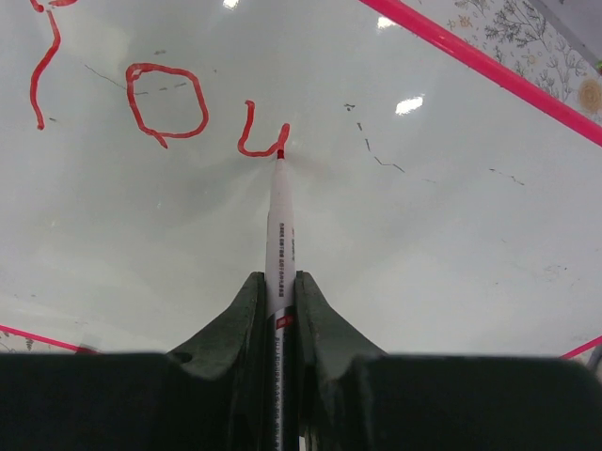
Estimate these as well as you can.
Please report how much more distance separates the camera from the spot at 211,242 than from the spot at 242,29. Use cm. approx. 7.3 centimetres
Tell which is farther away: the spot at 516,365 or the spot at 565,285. the spot at 565,285
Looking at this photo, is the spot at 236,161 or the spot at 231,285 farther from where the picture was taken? the spot at 231,285
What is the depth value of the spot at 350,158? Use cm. approx. 17.7 centimetres
